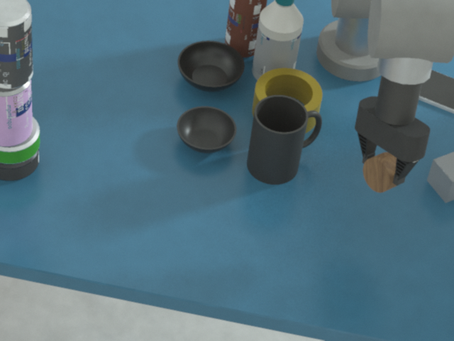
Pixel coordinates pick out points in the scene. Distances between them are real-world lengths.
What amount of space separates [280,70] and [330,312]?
0.439 m

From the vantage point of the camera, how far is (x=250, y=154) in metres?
1.919

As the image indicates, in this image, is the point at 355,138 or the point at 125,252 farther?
the point at 355,138

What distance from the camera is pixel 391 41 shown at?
1627mm

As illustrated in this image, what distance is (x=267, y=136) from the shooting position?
6.089 ft

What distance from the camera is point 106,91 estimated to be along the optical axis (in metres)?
2.029

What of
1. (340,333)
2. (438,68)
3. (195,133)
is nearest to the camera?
(340,333)

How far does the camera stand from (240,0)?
6.617 ft

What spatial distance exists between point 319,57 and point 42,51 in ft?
1.498

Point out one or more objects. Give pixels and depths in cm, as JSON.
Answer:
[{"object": "bowl", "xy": [206, 129], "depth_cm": 198.6}, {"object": "cylinder", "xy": [380, 172], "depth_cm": 178.0}]

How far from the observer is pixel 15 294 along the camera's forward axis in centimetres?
260.8

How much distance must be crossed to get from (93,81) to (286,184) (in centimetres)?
36.4

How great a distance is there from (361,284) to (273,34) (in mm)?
431

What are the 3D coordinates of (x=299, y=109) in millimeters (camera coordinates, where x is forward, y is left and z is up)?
(1897, -107, 90)

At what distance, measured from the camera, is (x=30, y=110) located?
5.949ft

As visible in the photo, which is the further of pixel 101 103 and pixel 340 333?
pixel 101 103

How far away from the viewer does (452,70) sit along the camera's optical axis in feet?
7.006

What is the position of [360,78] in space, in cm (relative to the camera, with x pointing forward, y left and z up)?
(208.7, -21.9, 15.1)
